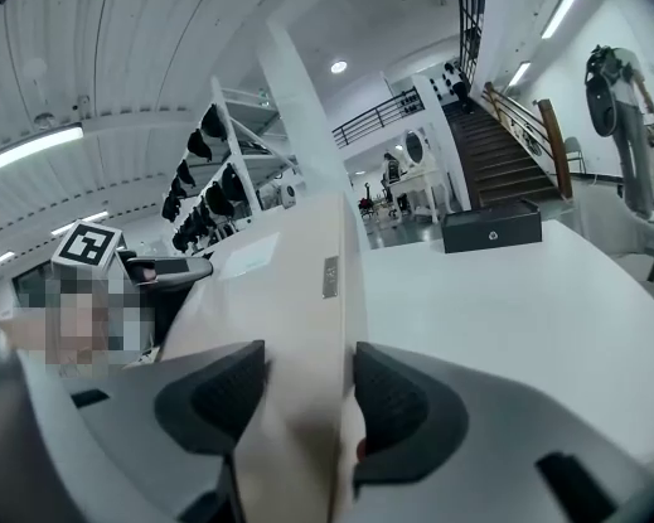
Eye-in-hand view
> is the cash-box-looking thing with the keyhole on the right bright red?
no, it's black
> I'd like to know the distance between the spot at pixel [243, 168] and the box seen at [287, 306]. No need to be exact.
As the crow flies, the spot at pixel [243, 168] to the box seen at [287, 306] is 109 centimeters.
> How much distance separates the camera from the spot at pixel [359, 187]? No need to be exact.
The camera sees the spot at pixel [359, 187] at a depth of 628 centimeters.
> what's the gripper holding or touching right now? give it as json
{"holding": "a large pale beige box-like object"}
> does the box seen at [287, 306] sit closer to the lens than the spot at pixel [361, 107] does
yes
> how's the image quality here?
well lit but a bit soft, wide-angle distortion, one patch pixelated
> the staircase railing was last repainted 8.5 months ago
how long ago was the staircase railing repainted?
8.5 months ago
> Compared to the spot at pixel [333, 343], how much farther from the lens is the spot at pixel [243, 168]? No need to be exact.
From the camera, the spot at pixel [243, 168] is more distant than the spot at pixel [333, 343] by 85 centimeters.
